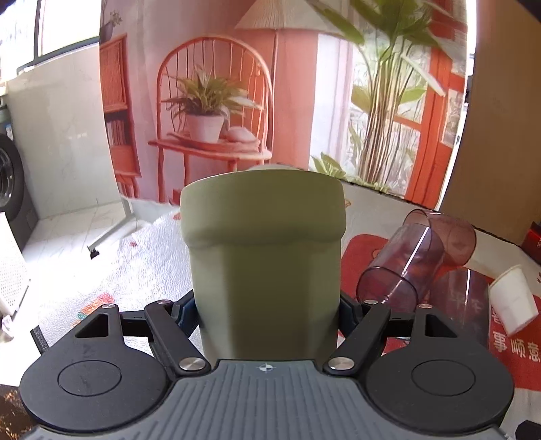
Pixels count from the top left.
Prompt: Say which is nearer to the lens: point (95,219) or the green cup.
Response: green cup

